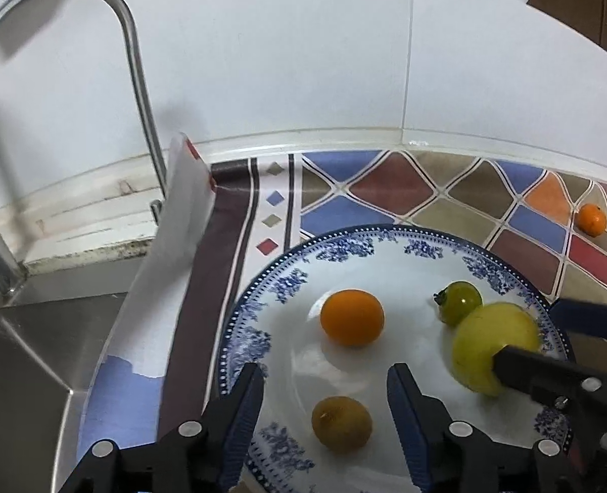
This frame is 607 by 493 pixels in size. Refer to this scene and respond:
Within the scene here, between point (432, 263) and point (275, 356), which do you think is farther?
point (432, 263)

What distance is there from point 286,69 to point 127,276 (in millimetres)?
247

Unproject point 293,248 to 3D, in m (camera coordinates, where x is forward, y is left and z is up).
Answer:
(0.225, 0.007, -0.001)

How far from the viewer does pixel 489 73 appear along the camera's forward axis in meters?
0.259

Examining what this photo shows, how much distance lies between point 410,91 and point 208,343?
296 millimetres

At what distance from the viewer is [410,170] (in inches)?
11.85

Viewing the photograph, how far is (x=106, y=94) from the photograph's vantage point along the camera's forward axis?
251mm

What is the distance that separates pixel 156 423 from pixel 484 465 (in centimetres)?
16.9

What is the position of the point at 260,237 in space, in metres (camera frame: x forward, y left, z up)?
(0.261, 0.037, 0.008)

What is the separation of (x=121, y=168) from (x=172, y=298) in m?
0.193

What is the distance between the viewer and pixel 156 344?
7.31 inches

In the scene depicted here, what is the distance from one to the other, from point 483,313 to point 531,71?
0.324m

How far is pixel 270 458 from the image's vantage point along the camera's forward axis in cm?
11.4

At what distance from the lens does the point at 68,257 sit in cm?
28.6

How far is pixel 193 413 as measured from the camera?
0.147 metres

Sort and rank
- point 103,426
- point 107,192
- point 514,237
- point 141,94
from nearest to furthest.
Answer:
point 103,426
point 141,94
point 514,237
point 107,192

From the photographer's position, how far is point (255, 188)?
0.311m

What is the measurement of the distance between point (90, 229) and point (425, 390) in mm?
379

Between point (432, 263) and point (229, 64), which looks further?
point (229, 64)

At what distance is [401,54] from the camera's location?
255mm

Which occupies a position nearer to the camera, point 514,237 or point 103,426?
point 103,426

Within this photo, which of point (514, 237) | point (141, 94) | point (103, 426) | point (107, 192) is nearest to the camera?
point (103, 426)

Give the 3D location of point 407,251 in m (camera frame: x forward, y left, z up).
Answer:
(0.226, -0.078, -0.002)
